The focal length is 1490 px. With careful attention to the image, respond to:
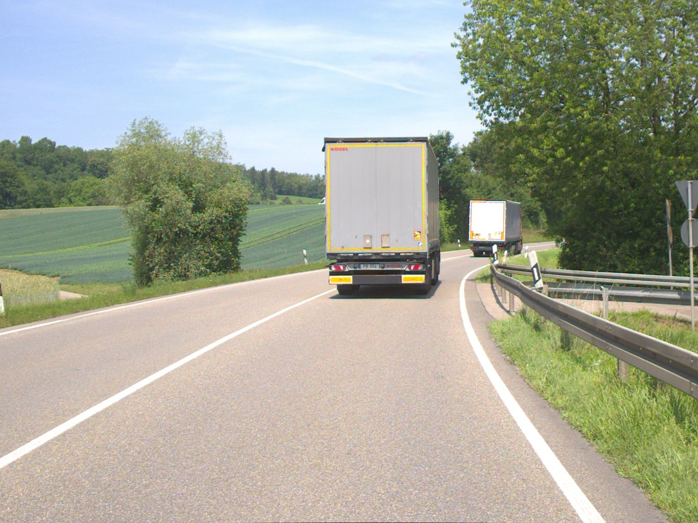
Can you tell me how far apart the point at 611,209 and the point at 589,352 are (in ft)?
103

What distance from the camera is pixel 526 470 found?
9.96m

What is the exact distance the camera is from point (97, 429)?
11872 millimetres

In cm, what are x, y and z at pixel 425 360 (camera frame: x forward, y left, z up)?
(1881, -96, -124)

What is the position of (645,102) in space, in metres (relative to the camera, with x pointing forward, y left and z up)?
(45.71, -9.10, 4.86)

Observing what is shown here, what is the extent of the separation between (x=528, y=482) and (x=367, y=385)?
20.1 ft

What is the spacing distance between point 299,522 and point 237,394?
6.63 meters

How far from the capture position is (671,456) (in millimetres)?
9624

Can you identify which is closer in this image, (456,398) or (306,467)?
(306,467)

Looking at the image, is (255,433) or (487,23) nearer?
(255,433)

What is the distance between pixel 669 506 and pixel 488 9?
142ft

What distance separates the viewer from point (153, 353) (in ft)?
65.1

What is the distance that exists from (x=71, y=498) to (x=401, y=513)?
77.8 inches

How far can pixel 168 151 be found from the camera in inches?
2978

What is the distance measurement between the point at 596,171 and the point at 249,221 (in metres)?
32.0

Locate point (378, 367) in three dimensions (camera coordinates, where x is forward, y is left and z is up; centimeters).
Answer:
(1770, -34, -125)

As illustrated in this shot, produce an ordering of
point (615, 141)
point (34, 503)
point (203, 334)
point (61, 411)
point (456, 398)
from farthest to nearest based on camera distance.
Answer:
point (615, 141) > point (203, 334) > point (456, 398) > point (61, 411) > point (34, 503)

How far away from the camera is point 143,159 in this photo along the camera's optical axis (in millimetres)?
76958

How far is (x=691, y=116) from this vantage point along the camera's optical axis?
45.7 meters

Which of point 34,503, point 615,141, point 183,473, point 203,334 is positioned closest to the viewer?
point 34,503

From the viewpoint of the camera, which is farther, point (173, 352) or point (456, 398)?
point (173, 352)

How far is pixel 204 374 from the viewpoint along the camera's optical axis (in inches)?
658

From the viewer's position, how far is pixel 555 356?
1737 cm
